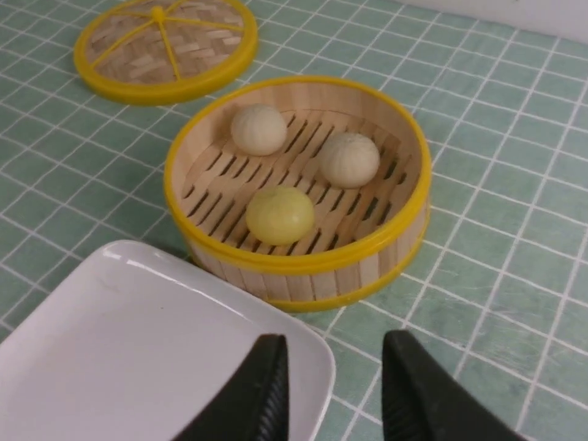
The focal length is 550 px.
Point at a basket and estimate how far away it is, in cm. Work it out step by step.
Position in the image: (315, 274)
Opposite edges: (165, 193), (428, 193)
Span in the image = 428 − 165 = 263 px
True span ≈ 20.9 cm
Distance from the camera = focal length × true span ÷ span in the image = 550 × 20.9 ÷ 263 = 43.7 cm
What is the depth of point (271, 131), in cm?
49.7
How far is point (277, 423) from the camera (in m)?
0.095
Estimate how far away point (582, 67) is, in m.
0.610
